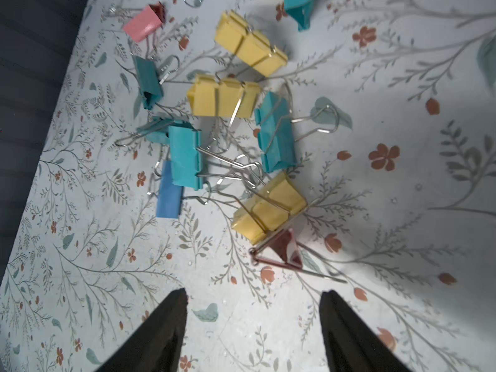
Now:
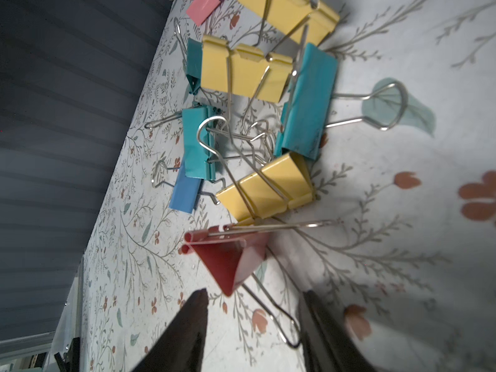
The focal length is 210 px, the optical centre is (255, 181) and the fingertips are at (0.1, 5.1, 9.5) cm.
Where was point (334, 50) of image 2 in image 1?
[284, 77]
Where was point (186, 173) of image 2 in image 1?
[173, 182]
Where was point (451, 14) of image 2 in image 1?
[349, 62]
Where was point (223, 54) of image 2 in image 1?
[212, 85]
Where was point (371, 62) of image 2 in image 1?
[311, 86]
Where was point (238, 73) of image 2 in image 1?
[223, 100]
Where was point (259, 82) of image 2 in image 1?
[238, 104]
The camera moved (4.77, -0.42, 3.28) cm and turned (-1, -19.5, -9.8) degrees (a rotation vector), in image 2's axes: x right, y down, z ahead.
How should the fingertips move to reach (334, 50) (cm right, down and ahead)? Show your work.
Match in image 1: (284, 77)
Lens distortion: small
Corrected for the turn = (284, 77) rotated by (1, 19.5, 9.8) degrees = (385, 72)
Parallax in x = 385 - 334 = 51 px
Pixels from centre = 385 - 255 = 130 px
Depth = (focal length * move right - pixels from centre * move ahead) / parallax = (210 * 4.77 - 130 * 3.28) / 51 = (1001.7 - 426.4) / 51 = 575.3 / 51 = 11.3 cm
Right of the camera ~ 4.3 cm
Down from the camera ~ -6.6 cm
From the fingertips = (right, down, depth) - fingertips = (4.3, -6.6, 11.3) - (0.1, 5.1, 9.5) = (4.2, -11.7, 1.8) cm
Between the fingers? no
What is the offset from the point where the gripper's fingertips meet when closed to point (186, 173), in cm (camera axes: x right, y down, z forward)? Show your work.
Match in image 1: (173, 182)
Lens distortion: small
Corrected for the turn = (173, 182) rotated by (1, 19.5, 9.8) degrees = (249, 171)
Parallax in x = 249 - 186 = 63 px
Pixels from centre = 249 - 255 = -6 px
Depth = (focal length * move right - pixels from centre * move ahead) / parallax = (210 * 4.77 - (-6) * 3.28) / 63 = (1001.7 - (-19.68)) / 63 = 1021.38 / 63 = 16.2 cm
Right of the camera = (x - centre x) * depth / focal length = (186 - 255) * 16.2 / 210 = -5.3 cm
Down from the camera = (y - centre y) * depth / focal length = (173 - 181) * 16.2 / 210 = -0.6 cm
From the fingertips = (right, down, depth) - fingertips = (-5.3, -0.6, 16.2) - (0.1, 5.1, 9.5) = (-5.4, -5.7, 6.7) cm
Between the fingers? no
